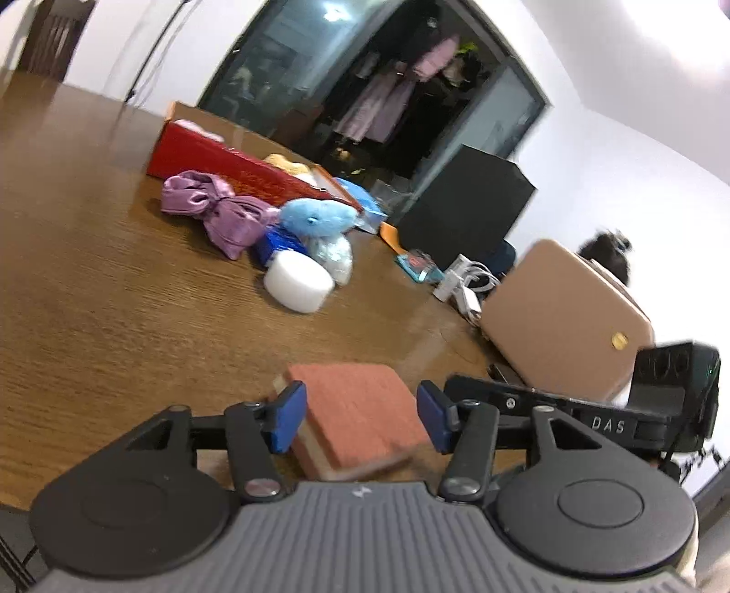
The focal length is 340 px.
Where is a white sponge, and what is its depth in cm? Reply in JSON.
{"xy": [295, 278], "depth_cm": 28.7}
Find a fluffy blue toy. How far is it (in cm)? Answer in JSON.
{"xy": [305, 217], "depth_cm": 34.0}
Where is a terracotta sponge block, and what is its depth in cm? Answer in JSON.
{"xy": [361, 427], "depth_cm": 17.3}
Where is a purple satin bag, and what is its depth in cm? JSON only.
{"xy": [234, 221], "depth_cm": 27.7}
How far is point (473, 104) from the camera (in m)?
2.209
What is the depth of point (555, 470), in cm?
5.9
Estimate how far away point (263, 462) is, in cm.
6.9
